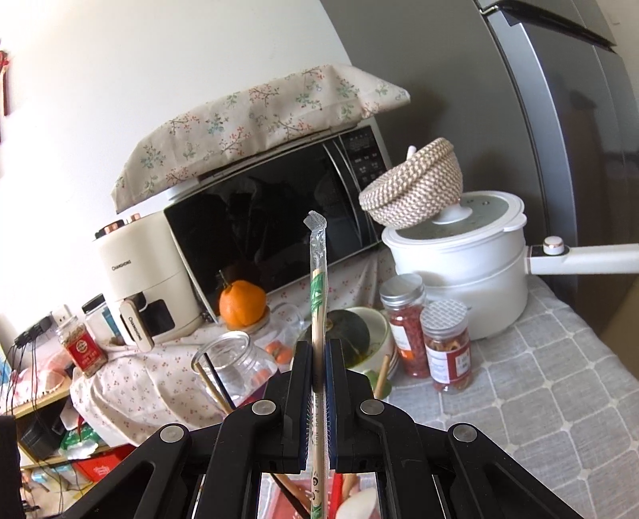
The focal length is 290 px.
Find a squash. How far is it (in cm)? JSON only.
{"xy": [243, 300], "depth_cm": 44.8}
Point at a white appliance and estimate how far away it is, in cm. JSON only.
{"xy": [149, 290], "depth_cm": 56.8}
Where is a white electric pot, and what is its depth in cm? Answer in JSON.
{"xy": [473, 258], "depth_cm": 34.4}
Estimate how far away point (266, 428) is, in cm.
7.1
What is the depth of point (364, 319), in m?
0.46
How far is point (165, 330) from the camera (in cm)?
59.1
